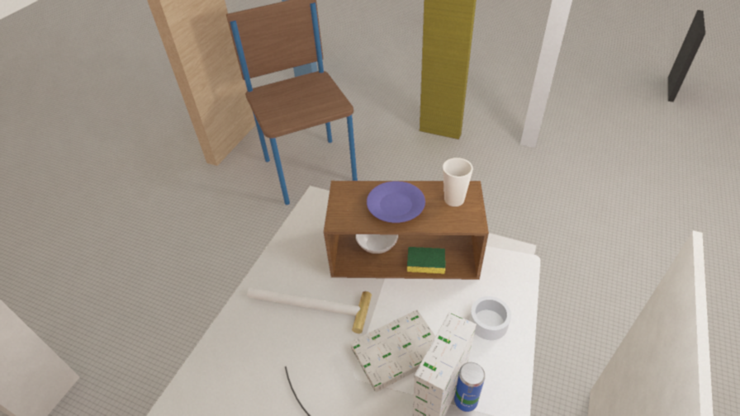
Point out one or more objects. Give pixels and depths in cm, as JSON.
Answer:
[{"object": "sponge", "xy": [426, 260], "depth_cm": 133.0}, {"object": "book", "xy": [393, 349], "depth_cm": 116.5}, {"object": "cup", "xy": [456, 183], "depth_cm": 118.8}]

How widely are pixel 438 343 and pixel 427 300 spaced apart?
312 mm

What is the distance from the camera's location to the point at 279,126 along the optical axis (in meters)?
2.256

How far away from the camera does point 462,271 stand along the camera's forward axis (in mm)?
1334

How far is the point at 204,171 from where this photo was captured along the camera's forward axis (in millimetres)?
2768

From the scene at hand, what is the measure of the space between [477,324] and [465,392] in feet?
0.664

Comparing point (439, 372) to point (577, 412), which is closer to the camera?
point (439, 372)

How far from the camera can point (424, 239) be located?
4.655 ft

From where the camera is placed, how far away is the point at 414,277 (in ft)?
4.371

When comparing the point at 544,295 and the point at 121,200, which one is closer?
the point at 544,295

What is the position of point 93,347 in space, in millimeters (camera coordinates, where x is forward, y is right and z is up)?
(2027, -1131, -570)

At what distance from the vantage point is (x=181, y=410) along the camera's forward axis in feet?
3.651

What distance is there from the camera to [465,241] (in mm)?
1408

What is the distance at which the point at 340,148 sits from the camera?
286.0 cm

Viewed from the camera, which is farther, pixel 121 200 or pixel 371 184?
pixel 121 200

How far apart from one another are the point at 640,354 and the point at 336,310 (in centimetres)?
82.6

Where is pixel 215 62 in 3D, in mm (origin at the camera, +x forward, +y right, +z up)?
(2551, -798, 751)

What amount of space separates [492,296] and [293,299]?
1.656 feet
